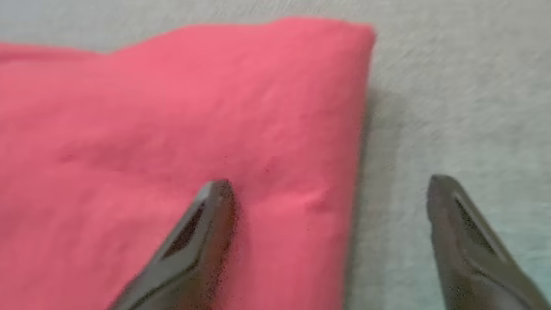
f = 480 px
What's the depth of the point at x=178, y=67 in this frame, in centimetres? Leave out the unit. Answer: 14
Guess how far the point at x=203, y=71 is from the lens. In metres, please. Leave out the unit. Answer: 0.13
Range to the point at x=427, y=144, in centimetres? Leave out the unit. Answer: 13
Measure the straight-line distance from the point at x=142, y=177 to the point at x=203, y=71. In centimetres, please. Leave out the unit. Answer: 3
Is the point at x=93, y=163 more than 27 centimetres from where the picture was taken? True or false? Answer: False.
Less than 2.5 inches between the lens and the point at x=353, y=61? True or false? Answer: False.
